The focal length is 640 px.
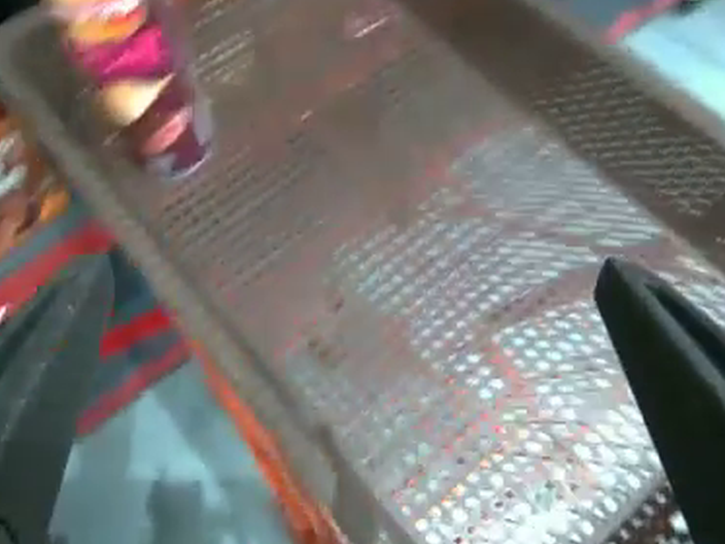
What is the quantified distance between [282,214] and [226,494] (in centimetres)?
73.9

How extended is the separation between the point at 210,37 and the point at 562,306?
0.36 m

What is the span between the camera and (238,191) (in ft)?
1.58

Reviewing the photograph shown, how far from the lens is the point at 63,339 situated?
94mm

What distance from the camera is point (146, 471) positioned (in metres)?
1.06

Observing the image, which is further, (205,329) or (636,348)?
(205,329)

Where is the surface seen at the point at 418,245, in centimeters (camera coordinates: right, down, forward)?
(4.0, -1.9, 47.3)

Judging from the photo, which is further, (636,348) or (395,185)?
(395,185)

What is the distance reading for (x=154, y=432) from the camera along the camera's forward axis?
1.08 m

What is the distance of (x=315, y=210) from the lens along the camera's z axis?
0.48 metres

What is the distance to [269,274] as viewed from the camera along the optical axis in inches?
17.94

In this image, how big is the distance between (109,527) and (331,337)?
799 mm

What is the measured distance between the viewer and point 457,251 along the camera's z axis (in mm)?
472

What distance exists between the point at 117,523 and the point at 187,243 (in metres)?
0.77

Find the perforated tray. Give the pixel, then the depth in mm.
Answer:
(572,333), 453 mm

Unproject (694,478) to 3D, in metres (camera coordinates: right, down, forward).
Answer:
(0.048, 0.030, 0.095)

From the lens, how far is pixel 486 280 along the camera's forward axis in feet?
1.52

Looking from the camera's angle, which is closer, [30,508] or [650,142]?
[30,508]
